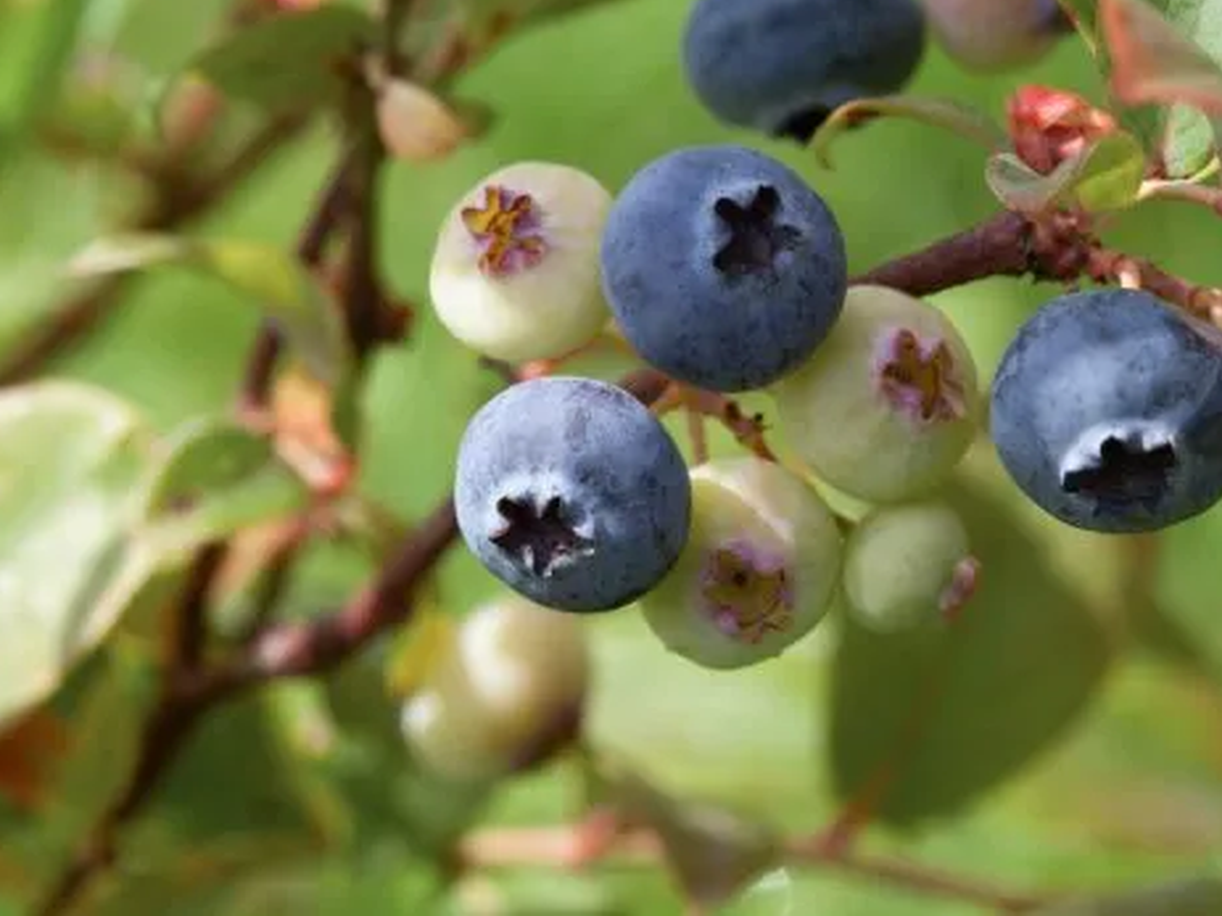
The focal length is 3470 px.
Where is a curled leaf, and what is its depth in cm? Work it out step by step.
Pixel: (246, 281)
Endpoints: (104, 238), (344, 328)
Span in pixels = √((344 - 104)² + (328 - 238)²) = 256 px
Physical span ≈ 1.5 cm
Depth = focal length · physical span / span in pixels = 3470 · 1.5 / 256 = 20.3 cm
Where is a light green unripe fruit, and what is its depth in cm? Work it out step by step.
Pixel: (748, 566)
Endpoints: (698, 663), (793, 473)
Span in pixels = √((793 - 698)² + (663 - 473)²) = 212 px
Physical span ≈ 1.0 cm
Depth = focal length · physical span / span in pixels = 3470 · 1.0 / 212 = 16.4 cm
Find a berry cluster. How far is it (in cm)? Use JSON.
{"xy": [882, 355], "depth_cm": 15.9}
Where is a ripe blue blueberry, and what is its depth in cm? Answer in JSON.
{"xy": [1123, 413], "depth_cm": 15.0}
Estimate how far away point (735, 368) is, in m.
0.156
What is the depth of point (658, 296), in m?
0.156
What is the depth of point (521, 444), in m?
0.155
